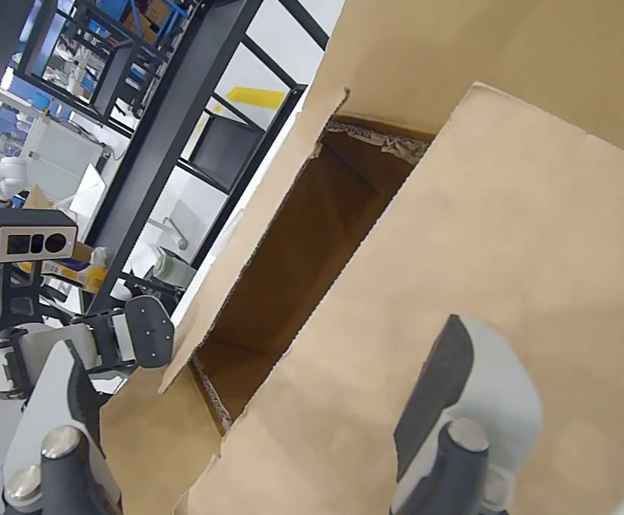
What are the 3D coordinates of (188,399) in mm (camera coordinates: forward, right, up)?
(277, -101, -117)

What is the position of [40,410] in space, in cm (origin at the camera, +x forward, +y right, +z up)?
(7.7, -6.6, -3.7)

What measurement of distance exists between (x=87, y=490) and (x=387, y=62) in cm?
27.6

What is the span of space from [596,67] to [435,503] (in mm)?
185

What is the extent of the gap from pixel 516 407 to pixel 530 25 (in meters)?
0.19

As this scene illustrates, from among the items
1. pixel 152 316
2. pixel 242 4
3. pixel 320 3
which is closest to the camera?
pixel 152 316

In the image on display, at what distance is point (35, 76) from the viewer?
4.400 feet

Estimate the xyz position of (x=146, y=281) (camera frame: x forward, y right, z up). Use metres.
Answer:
(1.049, -0.500, -0.081)

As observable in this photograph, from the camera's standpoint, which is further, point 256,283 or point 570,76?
point 256,283

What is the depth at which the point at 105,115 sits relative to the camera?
1.50 m

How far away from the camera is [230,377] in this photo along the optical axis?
31.3cm

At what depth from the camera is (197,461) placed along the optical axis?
0.24 metres

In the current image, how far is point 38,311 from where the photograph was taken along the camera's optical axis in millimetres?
288

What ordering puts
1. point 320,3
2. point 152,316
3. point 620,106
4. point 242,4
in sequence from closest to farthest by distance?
point 620,106, point 152,316, point 242,4, point 320,3

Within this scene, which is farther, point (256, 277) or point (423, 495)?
point (256, 277)

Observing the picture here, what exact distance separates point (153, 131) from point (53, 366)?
0.92 m

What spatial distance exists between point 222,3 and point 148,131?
1.145 feet

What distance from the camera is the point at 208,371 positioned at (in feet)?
1.00

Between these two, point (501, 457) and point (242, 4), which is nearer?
point (501, 457)

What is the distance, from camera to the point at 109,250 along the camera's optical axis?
0.76m

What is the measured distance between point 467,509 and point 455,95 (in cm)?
20.5

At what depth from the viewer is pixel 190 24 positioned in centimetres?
96.8

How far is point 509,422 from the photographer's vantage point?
7.7 centimetres
